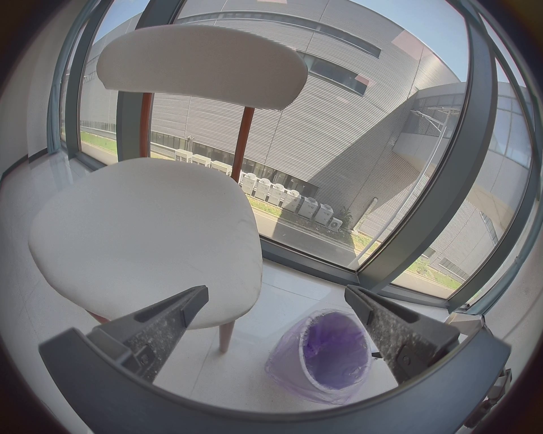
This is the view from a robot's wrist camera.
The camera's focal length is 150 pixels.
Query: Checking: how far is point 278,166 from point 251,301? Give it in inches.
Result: 21.9
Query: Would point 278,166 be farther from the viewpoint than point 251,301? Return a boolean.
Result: true
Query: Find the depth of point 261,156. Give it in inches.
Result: 23.6
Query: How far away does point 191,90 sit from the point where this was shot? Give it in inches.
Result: 9.8
